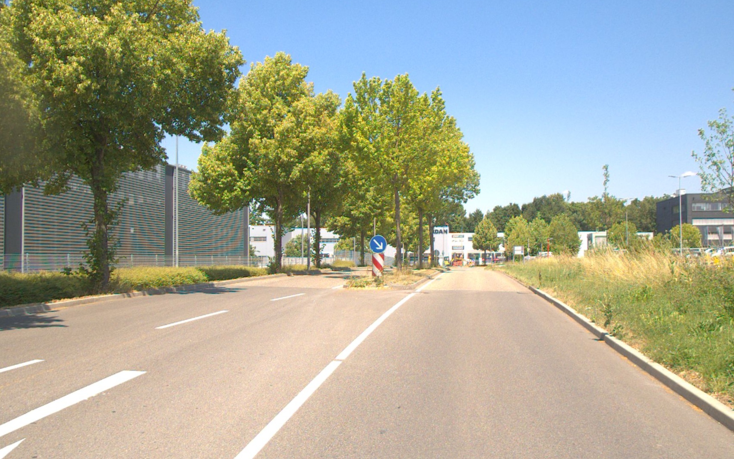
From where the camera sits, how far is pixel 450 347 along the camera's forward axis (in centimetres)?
982

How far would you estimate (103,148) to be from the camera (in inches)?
700

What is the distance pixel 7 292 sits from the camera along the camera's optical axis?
19.5m

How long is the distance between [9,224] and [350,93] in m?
16.9

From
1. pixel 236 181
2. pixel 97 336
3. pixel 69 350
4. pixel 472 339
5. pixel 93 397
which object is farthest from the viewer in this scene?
pixel 236 181

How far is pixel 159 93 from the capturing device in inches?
686

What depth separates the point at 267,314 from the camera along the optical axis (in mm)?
13242

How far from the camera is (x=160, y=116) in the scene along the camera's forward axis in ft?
58.7

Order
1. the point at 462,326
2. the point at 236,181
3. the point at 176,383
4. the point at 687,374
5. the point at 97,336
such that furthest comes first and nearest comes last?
the point at 236,181, the point at 462,326, the point at 97,336, the point at 687,374, the point at 176,383

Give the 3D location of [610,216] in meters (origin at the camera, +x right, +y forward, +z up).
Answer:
(10.96, 31.17, 0.53)

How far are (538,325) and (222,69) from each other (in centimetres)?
1015

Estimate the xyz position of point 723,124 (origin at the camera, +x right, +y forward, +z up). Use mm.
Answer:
(8108, 15750, 2280)

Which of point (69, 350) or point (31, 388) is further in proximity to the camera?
point (69, 350)

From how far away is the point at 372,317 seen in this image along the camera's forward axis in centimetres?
1326

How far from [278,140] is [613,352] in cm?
2260

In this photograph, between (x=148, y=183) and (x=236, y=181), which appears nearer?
(x=236, y=181)

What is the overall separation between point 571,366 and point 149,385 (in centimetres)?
514

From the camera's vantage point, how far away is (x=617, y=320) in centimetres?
1104

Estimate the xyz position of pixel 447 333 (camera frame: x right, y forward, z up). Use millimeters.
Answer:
(1338, 11415, -1632)

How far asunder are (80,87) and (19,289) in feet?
26.9

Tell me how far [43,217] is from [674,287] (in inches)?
1177

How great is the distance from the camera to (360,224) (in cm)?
5902
